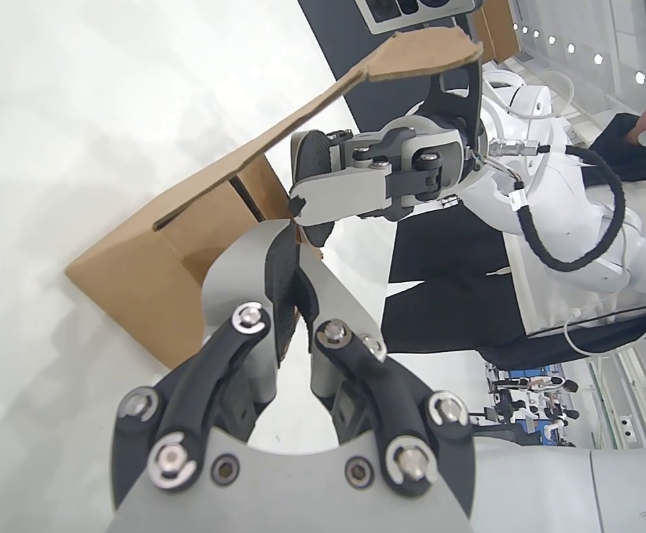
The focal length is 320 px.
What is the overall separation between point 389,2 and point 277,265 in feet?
0.524

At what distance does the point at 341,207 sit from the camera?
149 mm

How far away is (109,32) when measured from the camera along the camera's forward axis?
0.178 m

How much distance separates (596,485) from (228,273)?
0.432 m

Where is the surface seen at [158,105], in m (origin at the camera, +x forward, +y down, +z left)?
(0.203, -0.113, 0.115)

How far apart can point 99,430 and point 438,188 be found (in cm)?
20.5

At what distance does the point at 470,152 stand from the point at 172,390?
219 mm

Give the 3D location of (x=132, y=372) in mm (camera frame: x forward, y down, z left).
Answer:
(158, 56, 101)

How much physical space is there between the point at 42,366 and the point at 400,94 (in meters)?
1.113

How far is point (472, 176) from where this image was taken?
23.6cm

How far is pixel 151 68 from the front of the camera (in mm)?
203

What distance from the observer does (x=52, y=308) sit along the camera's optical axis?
0.132 m

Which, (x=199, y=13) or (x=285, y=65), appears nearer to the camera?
(x=199, y=13)

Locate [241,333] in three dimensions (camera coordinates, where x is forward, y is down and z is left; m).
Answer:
(0.081, 0.017, 0.021)

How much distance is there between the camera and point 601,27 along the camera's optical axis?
4494 millimetres

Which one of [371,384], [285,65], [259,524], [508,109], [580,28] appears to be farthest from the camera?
[580,28]

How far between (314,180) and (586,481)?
41.7cm

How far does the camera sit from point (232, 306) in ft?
0.304

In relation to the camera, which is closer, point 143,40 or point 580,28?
point 143,40

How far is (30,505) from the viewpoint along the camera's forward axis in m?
0.111

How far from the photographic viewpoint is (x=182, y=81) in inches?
8.90

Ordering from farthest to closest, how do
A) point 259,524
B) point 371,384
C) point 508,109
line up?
point 508,109
point 371,384
point 259,524

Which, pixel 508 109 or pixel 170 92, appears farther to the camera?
pixel 508 109
